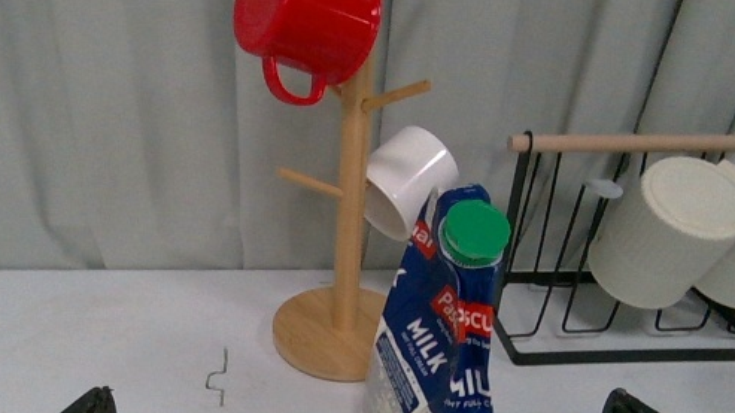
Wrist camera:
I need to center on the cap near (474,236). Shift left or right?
right
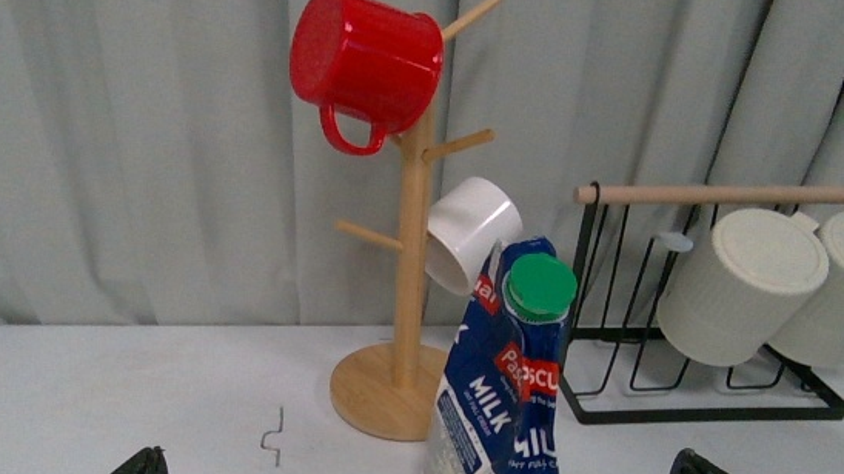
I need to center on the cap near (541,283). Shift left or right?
right
